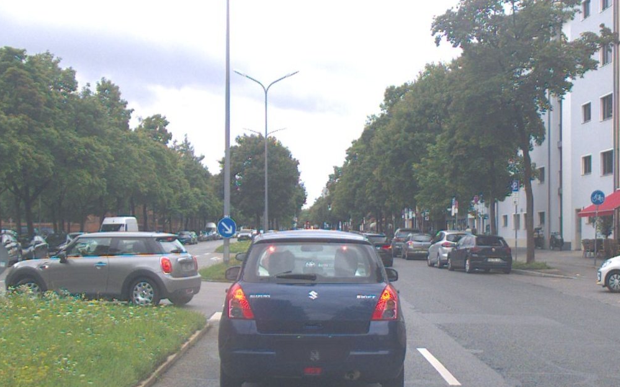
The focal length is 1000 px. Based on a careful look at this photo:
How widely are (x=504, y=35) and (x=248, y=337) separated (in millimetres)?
30958

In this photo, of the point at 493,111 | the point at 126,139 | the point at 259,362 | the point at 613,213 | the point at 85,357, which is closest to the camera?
the point at 259,362

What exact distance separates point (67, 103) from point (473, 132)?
32.7 m

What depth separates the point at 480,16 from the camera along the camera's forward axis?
37988 millimetres

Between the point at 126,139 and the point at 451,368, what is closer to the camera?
the point at 451,368

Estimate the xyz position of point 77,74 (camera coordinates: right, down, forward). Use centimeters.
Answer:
(-1431, -702, 6271)

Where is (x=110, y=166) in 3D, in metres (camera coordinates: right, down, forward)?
(-15.00, -1.93, 75.98)

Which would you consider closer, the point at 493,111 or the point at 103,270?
the point at 103,270

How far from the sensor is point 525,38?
39.4 metres

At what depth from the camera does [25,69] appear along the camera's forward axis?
55.5 meters

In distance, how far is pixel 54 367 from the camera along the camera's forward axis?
869cm

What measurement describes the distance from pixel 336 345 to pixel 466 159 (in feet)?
124

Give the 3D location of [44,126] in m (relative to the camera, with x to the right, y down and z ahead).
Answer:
(-14.46, -3.46, 55.38)

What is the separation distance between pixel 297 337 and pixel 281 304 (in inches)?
11.8

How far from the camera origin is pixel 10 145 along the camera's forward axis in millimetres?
46765

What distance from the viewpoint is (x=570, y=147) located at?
62.3 meters

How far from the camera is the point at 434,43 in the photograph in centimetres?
3902

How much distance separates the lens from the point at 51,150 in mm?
56957

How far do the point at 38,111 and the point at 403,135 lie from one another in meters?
22.5

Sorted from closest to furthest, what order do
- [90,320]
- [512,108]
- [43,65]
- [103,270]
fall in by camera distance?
1. [90,320]
2. [103,270]
3. [512,108]
4. [43,65]

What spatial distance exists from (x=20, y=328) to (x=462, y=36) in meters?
27.7

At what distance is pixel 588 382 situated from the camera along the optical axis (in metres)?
10.3

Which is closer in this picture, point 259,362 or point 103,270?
point 259,362
